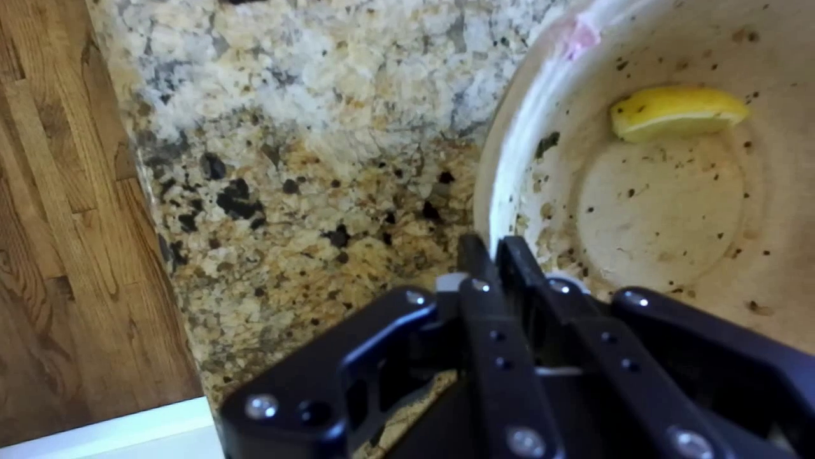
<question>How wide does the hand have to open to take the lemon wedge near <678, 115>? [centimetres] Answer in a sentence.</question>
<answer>From the image, the width of the lemon wedge near <678, 115> is estimated at 2.2 cm.</answer>
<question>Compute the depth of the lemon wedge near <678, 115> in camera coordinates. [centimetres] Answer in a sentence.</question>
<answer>The z-distance from the camera to the lemon wedge near <678, 115> is 19.4 cm.</answer>
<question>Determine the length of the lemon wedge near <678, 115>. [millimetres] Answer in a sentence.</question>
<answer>At full length, the lemon wedge near <678, 115> measures close to 56 mm.</answer>
